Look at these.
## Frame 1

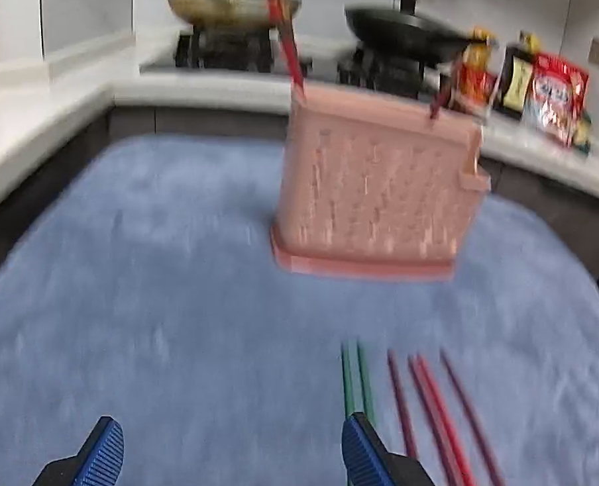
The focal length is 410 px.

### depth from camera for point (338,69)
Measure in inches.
32.4

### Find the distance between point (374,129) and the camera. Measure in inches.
11.5

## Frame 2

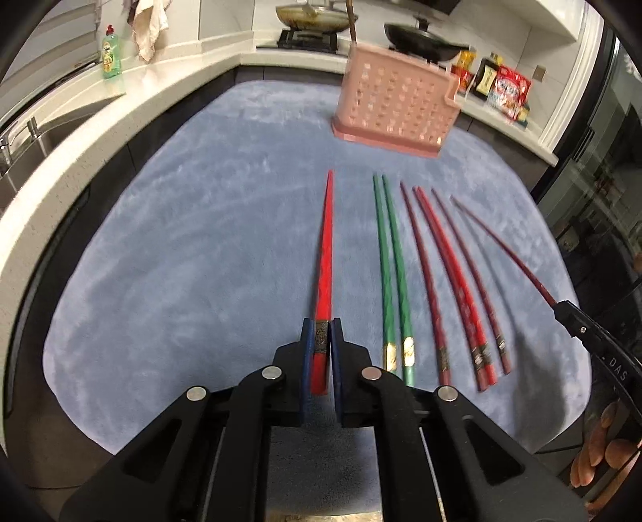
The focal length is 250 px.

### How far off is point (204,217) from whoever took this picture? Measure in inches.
8.0

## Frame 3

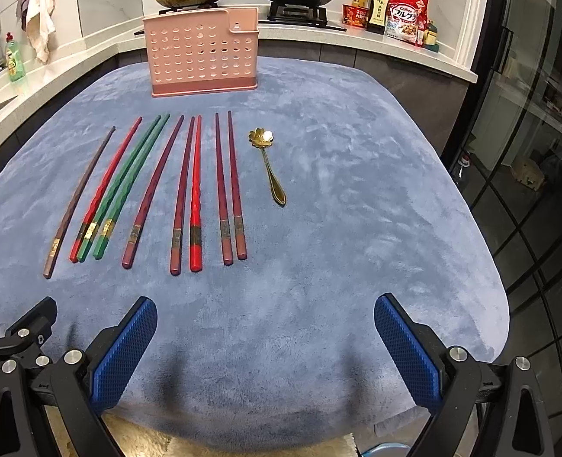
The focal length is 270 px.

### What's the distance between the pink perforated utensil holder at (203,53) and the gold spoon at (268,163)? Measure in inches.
9.4

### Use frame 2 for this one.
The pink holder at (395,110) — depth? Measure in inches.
11.5

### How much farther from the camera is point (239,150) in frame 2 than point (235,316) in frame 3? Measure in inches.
4.0

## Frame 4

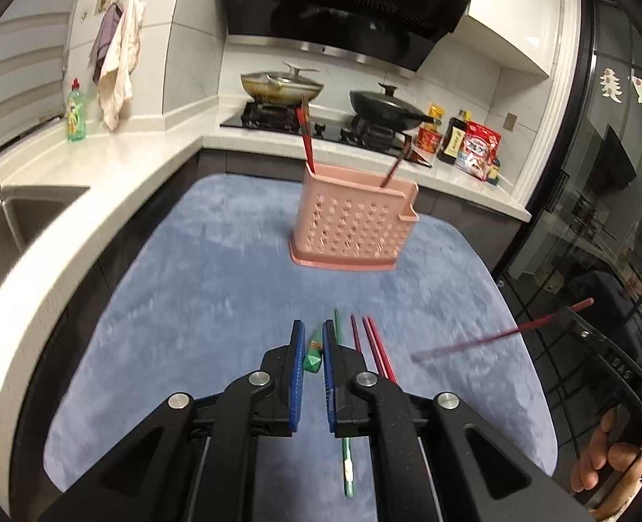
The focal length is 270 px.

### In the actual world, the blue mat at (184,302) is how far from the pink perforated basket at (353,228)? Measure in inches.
10.0

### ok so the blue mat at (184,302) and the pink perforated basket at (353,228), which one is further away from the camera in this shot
pink perforated basket

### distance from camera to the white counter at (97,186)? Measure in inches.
13.8

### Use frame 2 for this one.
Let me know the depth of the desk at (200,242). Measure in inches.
7.4

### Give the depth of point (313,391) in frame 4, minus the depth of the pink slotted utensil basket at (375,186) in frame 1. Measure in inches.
-2.4

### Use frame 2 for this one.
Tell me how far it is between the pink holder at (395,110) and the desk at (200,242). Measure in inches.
11.9

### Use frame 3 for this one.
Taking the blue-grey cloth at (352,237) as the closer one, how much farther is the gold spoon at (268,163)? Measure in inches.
2.1

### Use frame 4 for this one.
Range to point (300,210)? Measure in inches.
14.7

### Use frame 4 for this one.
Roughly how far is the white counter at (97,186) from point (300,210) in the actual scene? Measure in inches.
15.6

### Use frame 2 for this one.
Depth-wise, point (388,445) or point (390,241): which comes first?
point (388,445)

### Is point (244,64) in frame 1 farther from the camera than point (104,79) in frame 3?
yes

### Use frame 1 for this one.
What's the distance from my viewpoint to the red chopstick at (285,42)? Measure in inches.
11.5

